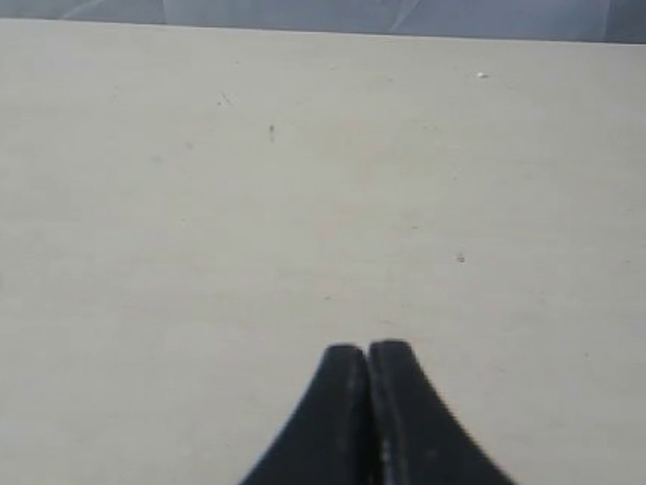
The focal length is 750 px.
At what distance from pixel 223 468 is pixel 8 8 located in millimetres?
710

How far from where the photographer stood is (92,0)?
0.825 m

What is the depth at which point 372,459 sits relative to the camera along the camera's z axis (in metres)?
0.097

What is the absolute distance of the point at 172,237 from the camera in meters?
0.434

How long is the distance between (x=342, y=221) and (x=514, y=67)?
264 millimetres

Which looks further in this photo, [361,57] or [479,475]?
[361,57]

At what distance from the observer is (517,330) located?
37.3 cm

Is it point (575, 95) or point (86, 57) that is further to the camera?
point (86, 57)

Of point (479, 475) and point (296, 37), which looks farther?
point (296, 37)

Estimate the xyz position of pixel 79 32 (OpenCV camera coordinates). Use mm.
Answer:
(-214, -185, 667)

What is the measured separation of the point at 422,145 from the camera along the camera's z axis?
1.692ft

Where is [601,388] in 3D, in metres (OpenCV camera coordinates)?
(0.127, 0.066, 0.344)

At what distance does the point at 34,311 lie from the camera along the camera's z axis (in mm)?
387

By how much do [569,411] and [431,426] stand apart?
0.268 m

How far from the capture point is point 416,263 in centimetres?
41.5

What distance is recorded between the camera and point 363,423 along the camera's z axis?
9.3 cm

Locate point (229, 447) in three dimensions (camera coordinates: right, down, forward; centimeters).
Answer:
(-3.9, 8.5, 32.2)

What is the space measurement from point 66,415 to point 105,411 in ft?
0.054

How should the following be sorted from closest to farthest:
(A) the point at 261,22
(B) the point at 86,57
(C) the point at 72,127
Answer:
1. (C) the point at 72,127
2. (B) the point at 86,57
3. (A) the point at 261,22

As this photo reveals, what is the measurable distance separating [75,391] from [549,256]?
10.02 inches

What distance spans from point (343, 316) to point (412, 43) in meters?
0.354

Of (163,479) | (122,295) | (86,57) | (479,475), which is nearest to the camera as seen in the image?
(479,475)

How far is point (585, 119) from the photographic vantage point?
1.791 feet
